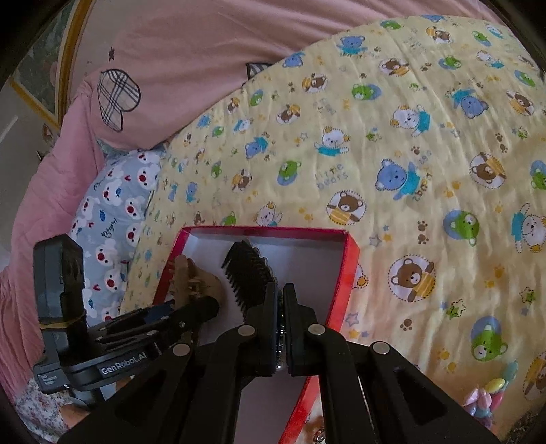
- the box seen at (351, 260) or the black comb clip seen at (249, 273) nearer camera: the box
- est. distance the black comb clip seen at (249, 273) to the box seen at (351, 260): 0.09 m
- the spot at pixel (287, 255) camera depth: 0.15 m
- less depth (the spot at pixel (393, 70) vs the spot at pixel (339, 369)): the spot at pixel (339, 369)
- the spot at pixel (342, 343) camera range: 0.07 m
